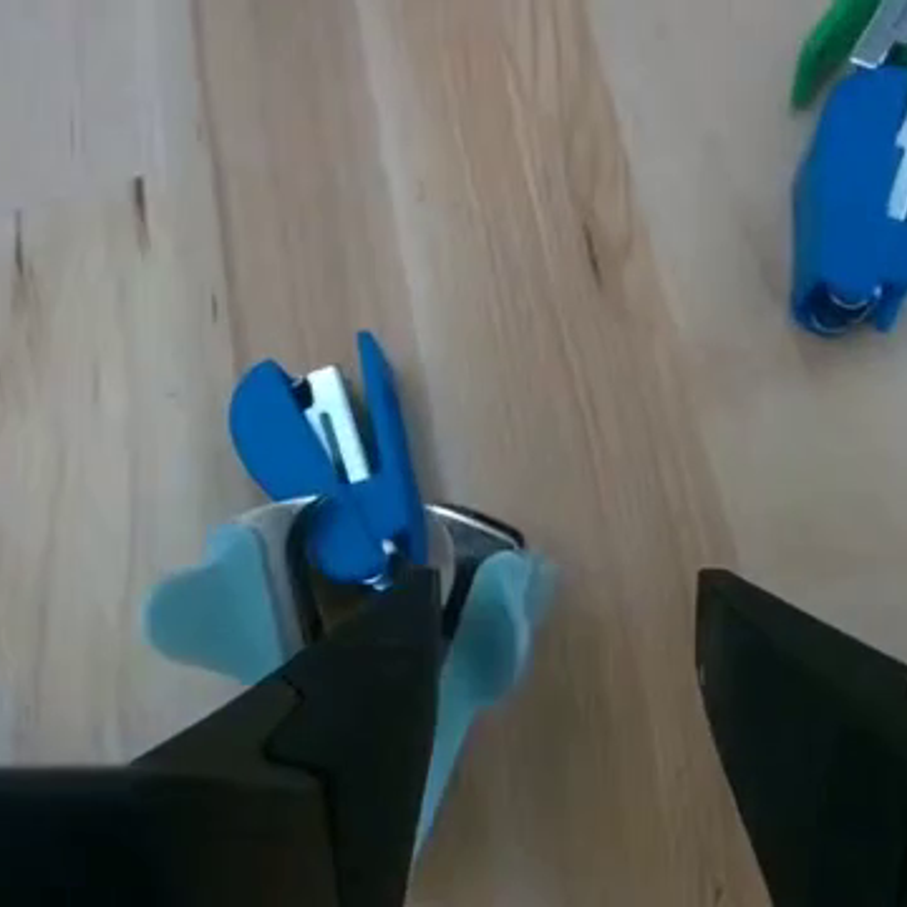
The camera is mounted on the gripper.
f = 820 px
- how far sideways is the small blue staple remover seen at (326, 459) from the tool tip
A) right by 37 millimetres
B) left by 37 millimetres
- B)
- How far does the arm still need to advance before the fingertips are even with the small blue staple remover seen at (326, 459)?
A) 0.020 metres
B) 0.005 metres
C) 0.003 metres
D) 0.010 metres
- A)
